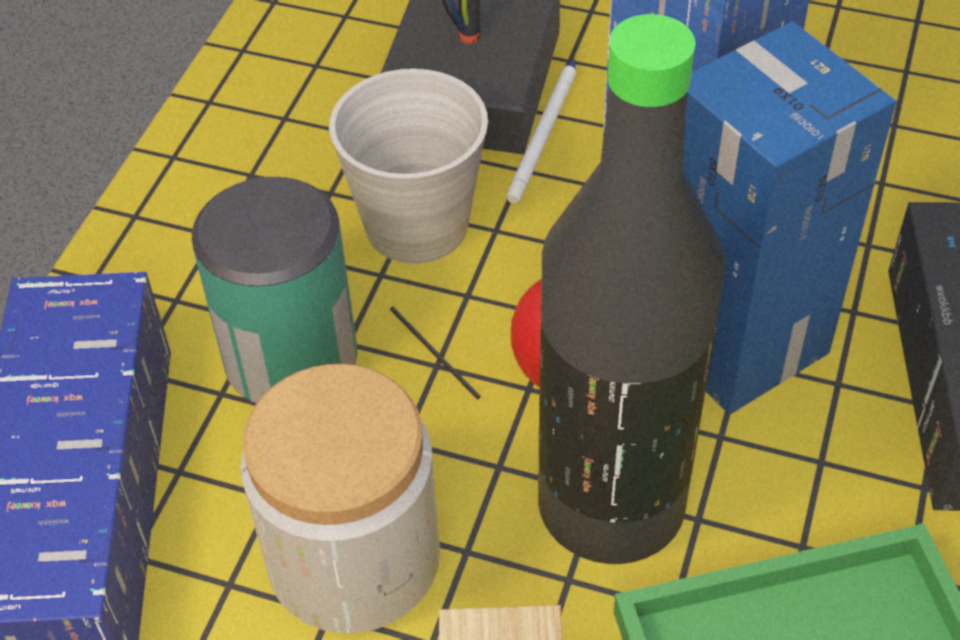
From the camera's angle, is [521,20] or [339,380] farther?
[521,20]

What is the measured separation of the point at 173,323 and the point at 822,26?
1.558ft

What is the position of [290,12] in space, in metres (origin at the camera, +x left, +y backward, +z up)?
(0.130, -1.002, 0.211)

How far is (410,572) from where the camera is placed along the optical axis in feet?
2.231

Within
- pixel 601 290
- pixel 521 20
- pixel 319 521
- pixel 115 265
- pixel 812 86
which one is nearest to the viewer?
pixel 601 290

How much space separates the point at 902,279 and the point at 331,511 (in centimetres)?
36.6

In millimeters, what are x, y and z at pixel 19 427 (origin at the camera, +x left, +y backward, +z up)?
(221, -700, -51)

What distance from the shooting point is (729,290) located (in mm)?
718

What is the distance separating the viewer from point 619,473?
0.662 meters

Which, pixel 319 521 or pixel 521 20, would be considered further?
pixel 521 20

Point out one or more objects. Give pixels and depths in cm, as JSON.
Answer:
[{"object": "can", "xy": [274, 281], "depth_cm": 70.6}, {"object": "box", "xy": [781, 199], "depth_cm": 65.8}]

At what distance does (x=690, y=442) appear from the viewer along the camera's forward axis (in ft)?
2.197

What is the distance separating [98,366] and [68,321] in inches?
1.39

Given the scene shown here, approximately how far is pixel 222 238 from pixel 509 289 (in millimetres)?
188

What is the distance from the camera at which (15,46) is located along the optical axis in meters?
2.157

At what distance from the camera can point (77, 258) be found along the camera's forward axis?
2.830 ft

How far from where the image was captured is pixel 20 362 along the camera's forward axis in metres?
0.725

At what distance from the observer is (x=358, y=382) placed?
66.0 cm
